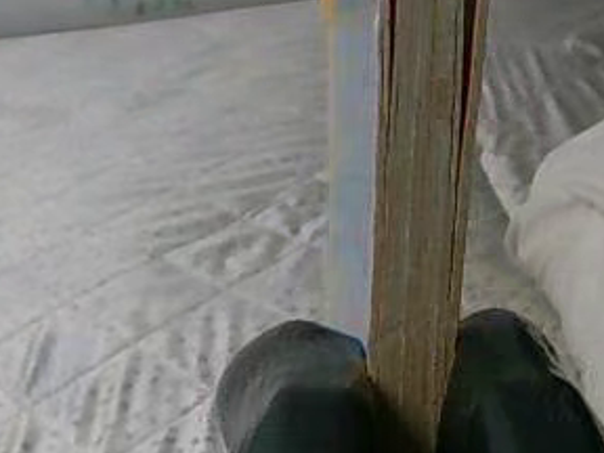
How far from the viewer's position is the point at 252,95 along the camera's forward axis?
3.549 feet

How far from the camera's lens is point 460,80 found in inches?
2.99

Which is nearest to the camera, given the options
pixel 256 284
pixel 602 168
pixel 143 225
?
pixel 602 168

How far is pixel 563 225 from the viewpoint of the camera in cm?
59.6

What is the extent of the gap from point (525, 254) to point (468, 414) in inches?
23.63

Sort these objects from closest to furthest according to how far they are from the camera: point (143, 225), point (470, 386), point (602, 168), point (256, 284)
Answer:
point (470, 386), point (602, 168), point (256, 284), point (143, 225)

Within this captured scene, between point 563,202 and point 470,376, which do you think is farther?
point 563,202

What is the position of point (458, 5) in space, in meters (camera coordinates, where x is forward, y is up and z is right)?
(0.075, 0.019, 0.014)

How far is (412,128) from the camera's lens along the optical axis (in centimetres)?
7.6

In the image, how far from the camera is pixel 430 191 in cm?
7.7

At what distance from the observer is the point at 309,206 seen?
83.8 centimetres

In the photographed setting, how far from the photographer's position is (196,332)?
2.277 ft

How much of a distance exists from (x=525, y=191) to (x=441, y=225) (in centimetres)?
76.3

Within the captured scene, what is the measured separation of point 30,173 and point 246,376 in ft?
3.140

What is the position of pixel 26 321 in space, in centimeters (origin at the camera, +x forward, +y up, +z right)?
(74.2, -8.4, -23.8)

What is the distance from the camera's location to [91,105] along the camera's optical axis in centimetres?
112.7

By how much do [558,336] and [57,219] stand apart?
0.519 m

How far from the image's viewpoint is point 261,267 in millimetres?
761

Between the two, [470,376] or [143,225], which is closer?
[470,376]

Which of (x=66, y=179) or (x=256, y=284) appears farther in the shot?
(x=66, y=179)

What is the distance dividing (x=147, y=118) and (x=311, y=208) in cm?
32.5

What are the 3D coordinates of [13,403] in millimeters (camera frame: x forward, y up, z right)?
(652, -137, -221)

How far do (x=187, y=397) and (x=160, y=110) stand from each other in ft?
1.775
